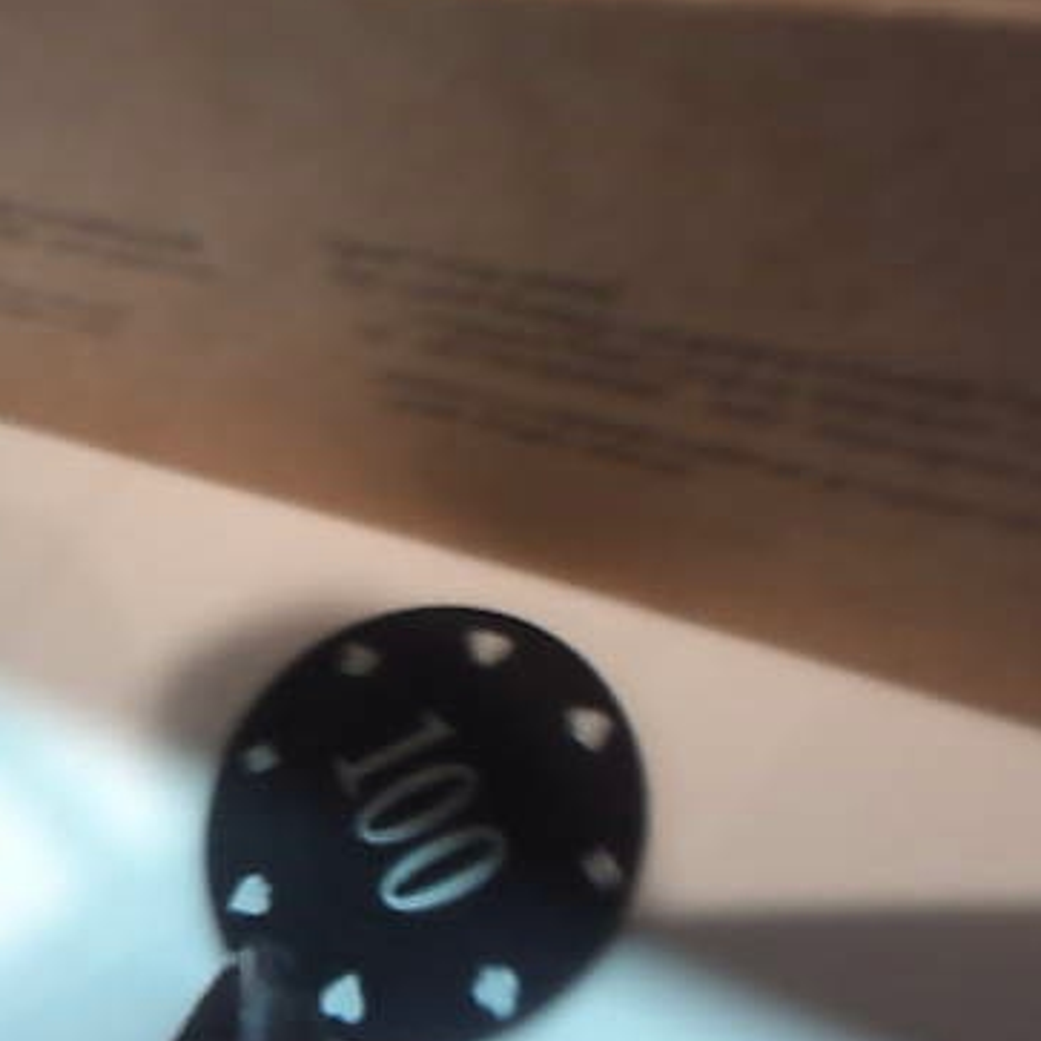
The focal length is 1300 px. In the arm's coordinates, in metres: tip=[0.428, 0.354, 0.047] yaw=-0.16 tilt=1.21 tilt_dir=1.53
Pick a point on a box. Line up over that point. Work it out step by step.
Box: at (744, 227)
Going straight down, the gripper lands at: (306, 1012)
Gap right in the picture ≈ 0.041 m
Gap up in the picture ≈ 0.031 m
Picture right, in the arm's axes = (cos(yaw), sin(yaw)) = (cos(-0.16), sin(-0.16)) = (0.987, -0.159)
Picture up, in the arm's axes = (-sin(yaw), cos(yaw)) = (0.159, 0.987)
Move = gap right × picture right + gap up × picture up = 0.041 × (0.987, -0.159) + 0.031 × (0.159, 0.987) = (0.045, 0.024) m
Goal = tip + move = (0.428, 0.354) + (0.045, 0.024) = (0.473, 0.378) m
Length of the move = √(0.045² + 0.024²) = 0.051 m
Lined up before the move (within 0.02 m)? 0.051 ≥ 0.02, so no
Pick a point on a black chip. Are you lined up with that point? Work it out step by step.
Black chip: at (431, 787)
Going straight down, the gripper lands at: (306, 1012)
Gap right in the picture ≈ 0.010 m
Gap up in the picture ≈ 0.018 m
Picture right, in the arm's axes = (cos(yaw), sin(yaw)) = (cos(-0.16), sin(-0.16)) = (0.987, -0.159)
Picture up, in the arm's axes = (-sin(yaw), cos(yaw)) = (0.159, 0.987)
Move = gap right × picture right + gap up × picture up = 0.010 × (0.987, -0.159) + 0.018 × (0.159, 0.987) = (0.013, 0.016) m
Goal = tip + move = (0.428, 0.354) + (0.013, 0.016) = (0.441, 0.370) m
Length of the move = √(0.013² + 0.016²) = 0.021 m
Lined up (within 0.02 m)? 0.021 ≥ 0.02, so no
